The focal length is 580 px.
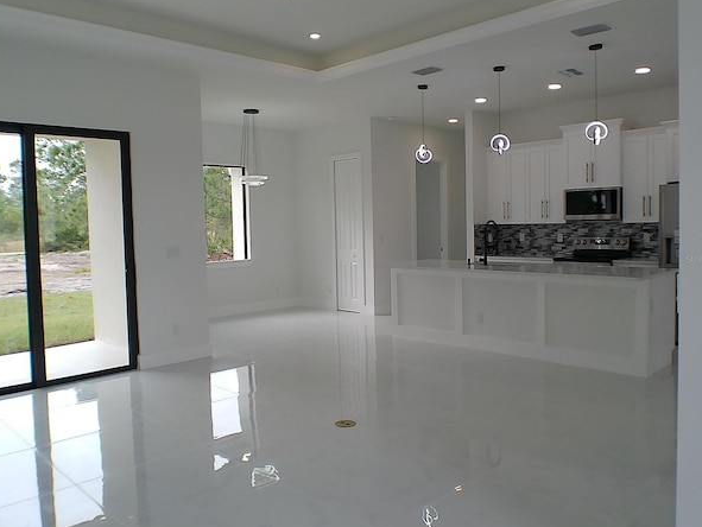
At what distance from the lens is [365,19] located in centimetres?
522

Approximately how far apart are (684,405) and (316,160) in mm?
7954

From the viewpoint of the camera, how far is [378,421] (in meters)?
4.10

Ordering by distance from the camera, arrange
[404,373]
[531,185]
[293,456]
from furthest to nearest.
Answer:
[531,185], [404,373], [293,456]

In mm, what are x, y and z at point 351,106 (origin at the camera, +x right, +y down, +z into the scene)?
(0, -2113, 7748)

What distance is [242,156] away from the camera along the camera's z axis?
915 centimetres

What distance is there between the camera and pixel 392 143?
892 centimetres

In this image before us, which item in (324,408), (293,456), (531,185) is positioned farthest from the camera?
(531,185)

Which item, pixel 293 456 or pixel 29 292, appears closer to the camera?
pixel 293 456

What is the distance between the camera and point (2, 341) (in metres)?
5.03

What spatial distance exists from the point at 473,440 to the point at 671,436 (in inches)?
50.6

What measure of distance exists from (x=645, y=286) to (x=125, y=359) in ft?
16.3

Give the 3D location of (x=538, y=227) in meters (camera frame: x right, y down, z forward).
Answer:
(2.79, -0.54, 8.59)

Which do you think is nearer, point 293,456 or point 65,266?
point 293,456

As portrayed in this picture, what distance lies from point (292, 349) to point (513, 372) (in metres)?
2.46

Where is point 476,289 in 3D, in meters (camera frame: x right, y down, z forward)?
(1.38, 0.28, 6.34)

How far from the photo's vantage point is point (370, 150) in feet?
28.2

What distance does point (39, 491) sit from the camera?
3.17 meters

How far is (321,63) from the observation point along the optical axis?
637 cm

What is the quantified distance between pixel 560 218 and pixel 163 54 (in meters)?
5.50

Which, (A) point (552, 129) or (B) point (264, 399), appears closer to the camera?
(B) point (264, 399)

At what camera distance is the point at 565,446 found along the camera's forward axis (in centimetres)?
360

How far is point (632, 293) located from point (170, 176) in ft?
15.2
